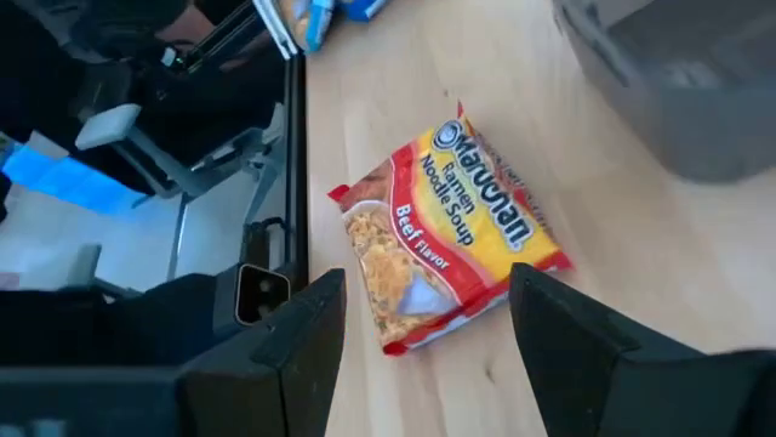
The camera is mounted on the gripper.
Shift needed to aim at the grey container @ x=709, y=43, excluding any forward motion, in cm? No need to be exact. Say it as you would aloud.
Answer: Right: sixteen centimetres, up: seven centimetres.
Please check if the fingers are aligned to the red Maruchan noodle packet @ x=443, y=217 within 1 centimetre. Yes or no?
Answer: No.
